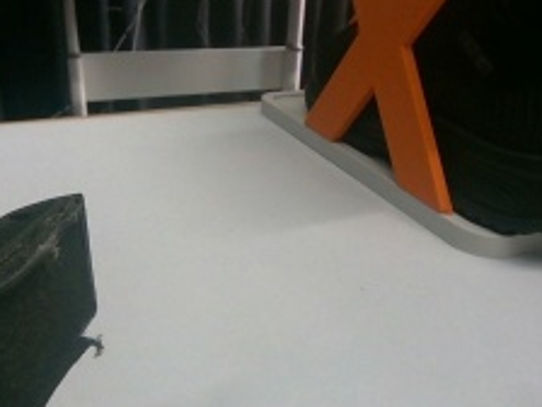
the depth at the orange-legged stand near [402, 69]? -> around 0.276 metres
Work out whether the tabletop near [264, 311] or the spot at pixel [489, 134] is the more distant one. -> the spot at pixel [489, 134]
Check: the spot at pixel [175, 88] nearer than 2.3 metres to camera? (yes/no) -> yes
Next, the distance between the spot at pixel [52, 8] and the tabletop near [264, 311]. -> around 1.614 metres
